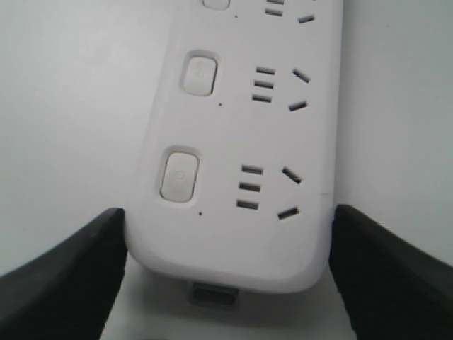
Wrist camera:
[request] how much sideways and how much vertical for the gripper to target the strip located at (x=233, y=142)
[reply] 0.1 cm right, then 3.3 cm up
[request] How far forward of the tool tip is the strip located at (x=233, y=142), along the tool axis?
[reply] 1.5 cm
